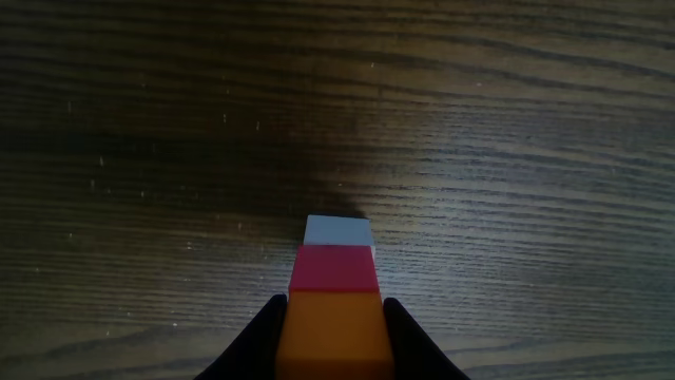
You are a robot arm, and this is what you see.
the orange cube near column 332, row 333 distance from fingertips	0.018 m.
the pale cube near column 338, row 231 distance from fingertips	0.043 m.
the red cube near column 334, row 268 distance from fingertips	0.016 m.
